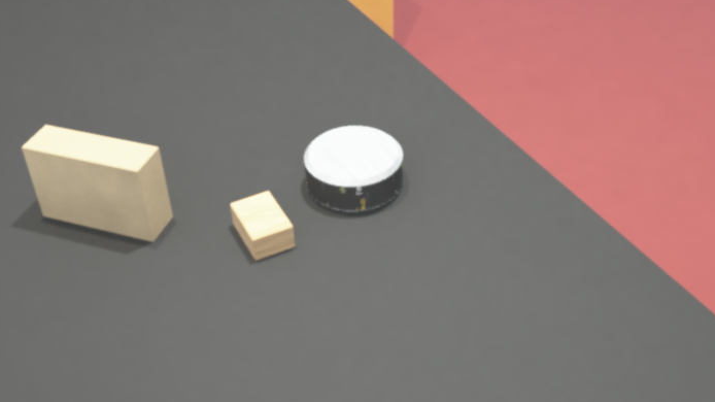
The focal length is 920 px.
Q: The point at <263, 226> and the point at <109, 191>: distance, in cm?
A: 13 centimeters
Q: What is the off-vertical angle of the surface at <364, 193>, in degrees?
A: 0°
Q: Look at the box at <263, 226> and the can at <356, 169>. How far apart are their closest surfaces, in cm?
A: 4 centimeters
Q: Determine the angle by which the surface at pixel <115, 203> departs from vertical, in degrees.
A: 0°
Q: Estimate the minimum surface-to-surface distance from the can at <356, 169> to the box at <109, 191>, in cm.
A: 12 centimeters
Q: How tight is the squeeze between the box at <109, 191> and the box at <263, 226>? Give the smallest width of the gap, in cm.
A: 5 centimeters
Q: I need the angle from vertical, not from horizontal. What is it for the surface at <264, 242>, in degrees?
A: 1°
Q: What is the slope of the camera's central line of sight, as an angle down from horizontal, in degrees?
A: 40°
